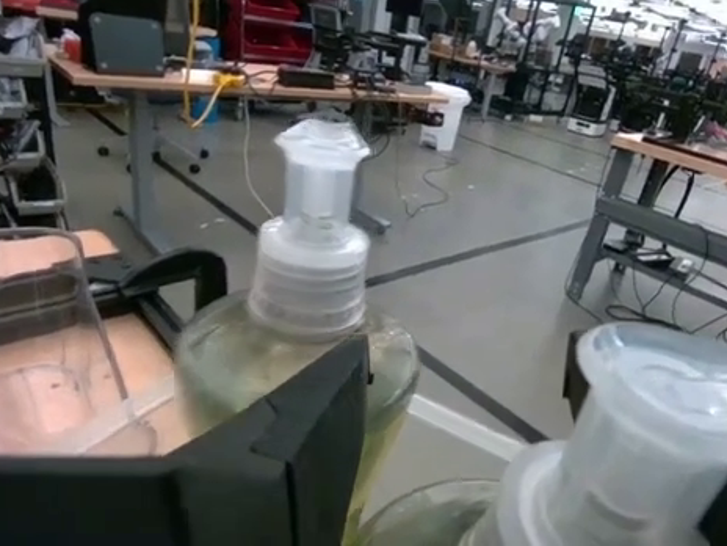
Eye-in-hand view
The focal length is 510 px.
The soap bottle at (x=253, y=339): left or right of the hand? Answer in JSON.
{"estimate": "left"}
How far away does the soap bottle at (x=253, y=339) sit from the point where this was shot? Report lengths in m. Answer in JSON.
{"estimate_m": 0.112}
